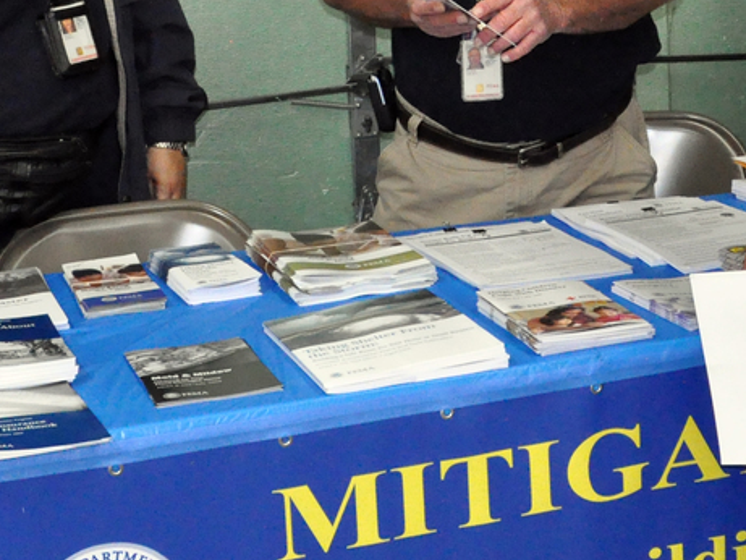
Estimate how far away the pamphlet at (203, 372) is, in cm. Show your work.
Edges: (126, 355), (281, 388)
Physical size ≈ 19.8 cm
Size in the image = √((281 − 126)² + (388 − 355)²) = 158 px
Focal length ≈ 1570 px
Distance from the camera = focal length × physical size ÷ size in the image = 1570 × 19.8 ÷ 158 = 196.7 cm
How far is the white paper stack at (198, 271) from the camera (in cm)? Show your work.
Edges: (160, 278), (256, 269)
Physical size ≈ 14.2 cm
Size in the image = √((256 − 160)² + (278 − 269)²) = 96 px
Distance from the camera = focal length × physical size ÷ size in the image = 1570 × 14.2 ÷ 96 = 232.2 cm
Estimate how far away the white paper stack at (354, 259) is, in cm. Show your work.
Edges: (261, 269), (431, 262)
Physical size ≈ 24.9 cm
Size in the image = √((431 − 261)² + (269 − 262)²) = 170 px
Distance from the camera = focal length × physical size ÷ size in the image = 1570 × 24.9 ÷ 170 = 230.0 cm
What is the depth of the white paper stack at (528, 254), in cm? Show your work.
Edges: (399, 238), (631, 271)
Physical size ≈ 36.5 cm
Size in the image = √((631 − 399)² + (271 − 238)²) = 234 px
Distance from the camera = focal length × physical size ÷ size in the image = 1570 × 36.5 ÷ 234 = 244.9 cm
